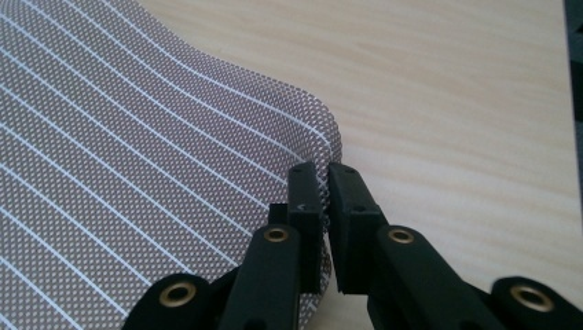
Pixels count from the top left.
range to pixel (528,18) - 8.4 inches.
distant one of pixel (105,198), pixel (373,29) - Pixel (373,29).
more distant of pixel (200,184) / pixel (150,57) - Pixel (150,57).
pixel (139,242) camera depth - 4.6 inches.
